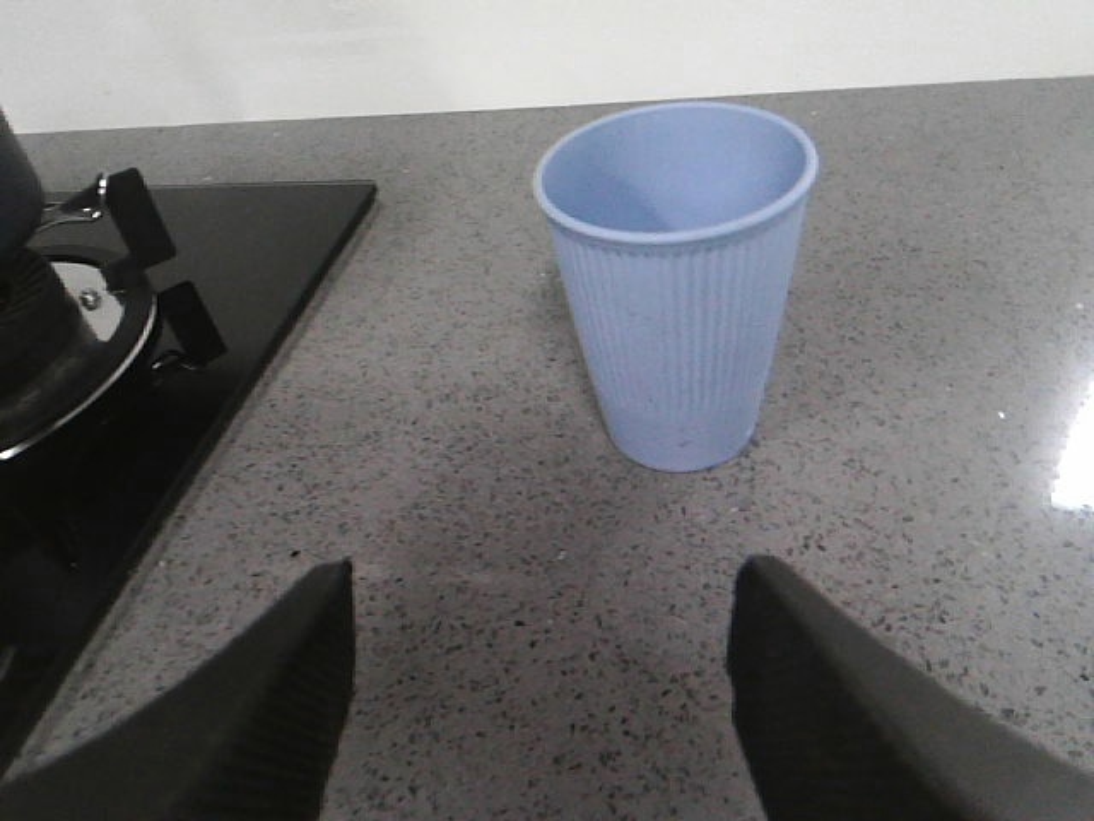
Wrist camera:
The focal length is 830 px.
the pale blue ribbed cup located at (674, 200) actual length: 12 cm.
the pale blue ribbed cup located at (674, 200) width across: 7 cm.
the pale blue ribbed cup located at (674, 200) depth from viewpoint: 29 cm.
